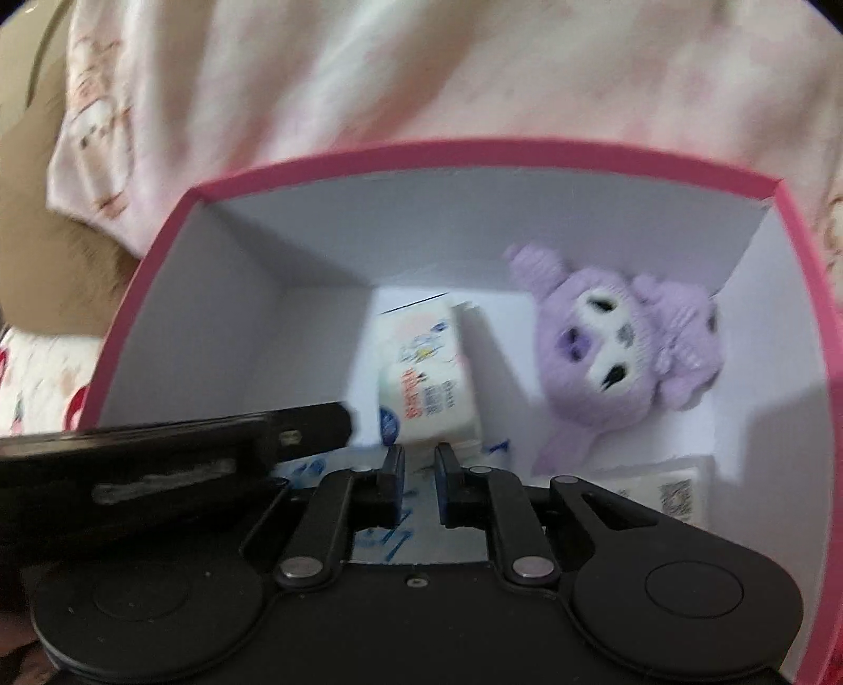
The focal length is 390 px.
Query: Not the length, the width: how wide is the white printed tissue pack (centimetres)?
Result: 4.2 centimetres.
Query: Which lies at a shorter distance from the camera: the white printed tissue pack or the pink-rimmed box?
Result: The pink-rimmed box.
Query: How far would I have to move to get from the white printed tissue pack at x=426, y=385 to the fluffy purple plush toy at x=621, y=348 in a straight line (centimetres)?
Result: 9.0 centimetres.
